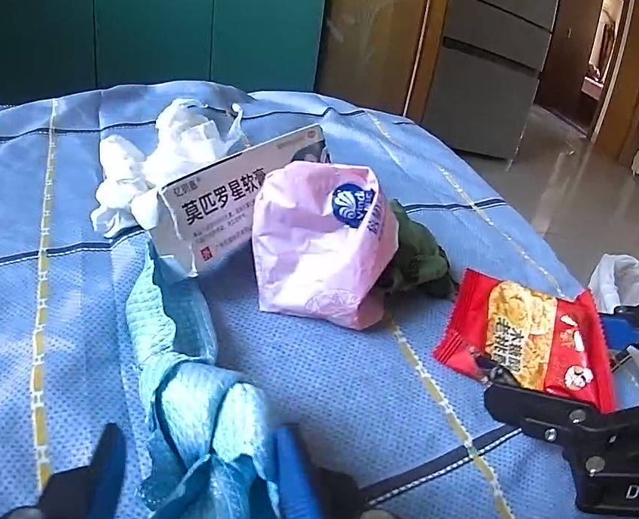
<question>What's the z-distance of the medicine box from the camera, in centimetres? Return JSON.</question>
<answer>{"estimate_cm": 20.1}</answer>
<question>Distance of the point at (339, 6) relative to the pink bag located at (320, 247), in centimetres? Return JSON.</question>
<answer>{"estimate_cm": 163.8}</answer>
<question>Can you see whether the point at (385, 489) or the point at (133, 155) is farther from the camera? Return JSON.</question>
<answer>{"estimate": "point at (133, 155)"}</answer>
<question>Find the twisted blue rag and give the pixel. Return JSON.</question>
<answer>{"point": [194, 432]}</answer>
